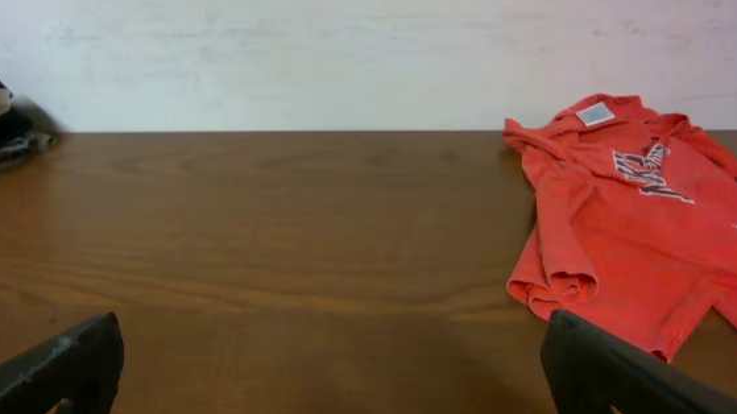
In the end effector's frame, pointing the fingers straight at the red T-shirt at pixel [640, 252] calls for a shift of 0.258 metres to the right and 0.123 metres down.
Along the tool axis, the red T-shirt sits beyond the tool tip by 0.231 metres.
